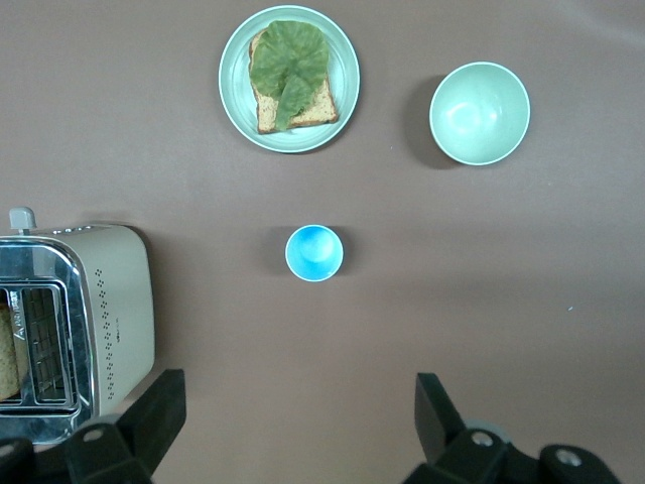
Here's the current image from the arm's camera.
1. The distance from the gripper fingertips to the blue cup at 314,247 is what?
approximately 43.9 cm
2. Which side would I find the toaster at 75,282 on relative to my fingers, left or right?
left
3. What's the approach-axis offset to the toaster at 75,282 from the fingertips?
approximately 26.7 cm
